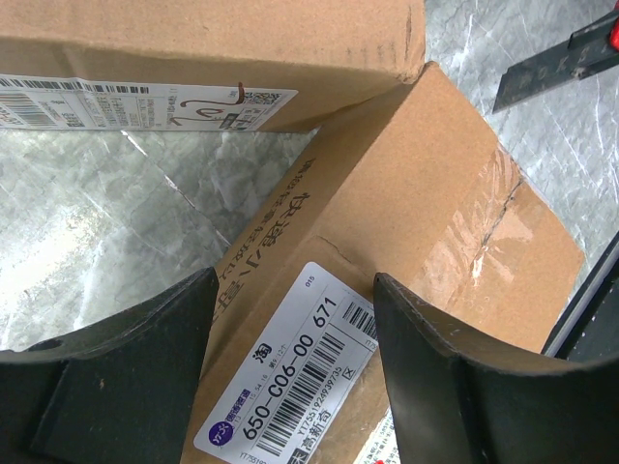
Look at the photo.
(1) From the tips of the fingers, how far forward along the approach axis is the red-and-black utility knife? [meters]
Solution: I'd say 0.065m.
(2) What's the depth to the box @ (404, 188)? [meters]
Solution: Its depth is about 0.156m.
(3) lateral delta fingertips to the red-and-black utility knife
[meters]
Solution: Should be 0.113m right.
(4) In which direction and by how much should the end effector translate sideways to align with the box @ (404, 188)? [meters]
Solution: 0.045m right to line up with the box @ (404, 188).
